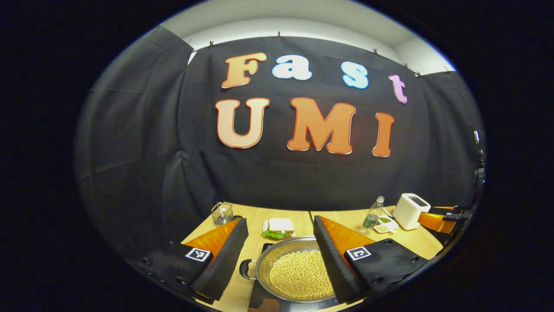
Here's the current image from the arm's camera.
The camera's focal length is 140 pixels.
The camera sees point [229, 190] at a depth of 805mm.
From the camera, point [275, 202] is more distant than point [299, 116] by 103mm.
The z-distance from the camera to point [175, 179] is 628mm.
From the lens, point [195, 247] is about 66mm away.
From the viewpoint of this photo, point [218, 247] is 75mm away.
Taking depth into account, point [275, 202] and point [169, 159] are 675mm apart.
